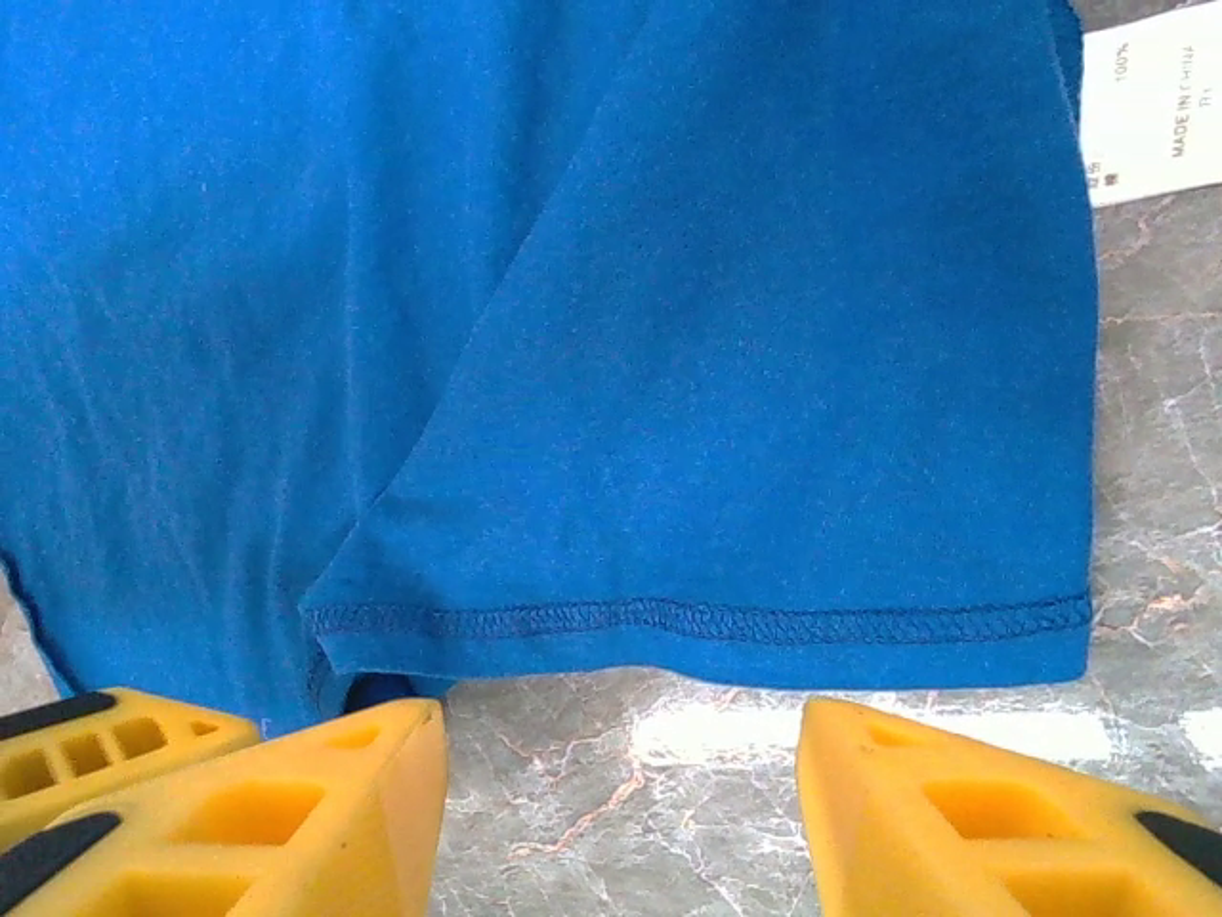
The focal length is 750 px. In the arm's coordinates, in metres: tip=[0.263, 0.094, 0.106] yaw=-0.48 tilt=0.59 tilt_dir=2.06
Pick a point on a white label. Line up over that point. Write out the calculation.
White label: at (1152, 106)
Where the gripper would land: (807, 561)
Error right in the picture ≈ 0.060 m
Error up in the picture ≈ 0.091 m
Picture right, in the arm's axes = (cos(yaw), sin(yaw)) = (cos(-0.48), sin(-0.48)) = (0.887, -0.462)
Picture up, in the arm's axes = (-sin(yaw), cos(yaw)) = (0.462, 0.887)
Move = error right · picture right + error up · picture up = 0.060 · (0.887, -0.462) + 0.091 · (0.462, 0.887) = (0.095, 0.053) m
New position = tip + move = (0.263, 0.094) + (0.095, 0.053) = (0.358, 0.147) m
Distance to move = √(0.095² + 0.053²) = 0.109 m
Lined up to begin with (within 0.02 m)? 0.109 ≥ 0.02, so no
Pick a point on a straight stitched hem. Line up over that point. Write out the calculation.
Straight stitched hem: at (726, 618)
Where the gripper would land: (807, 561)
Error right in the picture ≈ -0.018 m
Error up in the picture ≈ -0.015 m
Picture right, in the arm's axes = (cos(yaw), sin(yaw)) = (cos(-0.48), sin(-0.48)) = (0.887, -0.462)
Picture up, in the arm's axes = (-sin(yaw), cos(yaw)) = (0.462, 0.887)
Move = error right · picture right + error up · picture up = -0.018 · (0.887, -0.462) + (-0.015) · (0.462, 0.887) = (-0.023, -0.005) m
New position = tip + move = (0.263, 0.094) + (-0.023, -0.005) = (0.240, 0.089) m
Distance to move = √((-0.023)² + (-0.005)²) = 0.024 m
Lined up to begin with (within 0.02 m)? 0.024 ≥ 0.02, so no
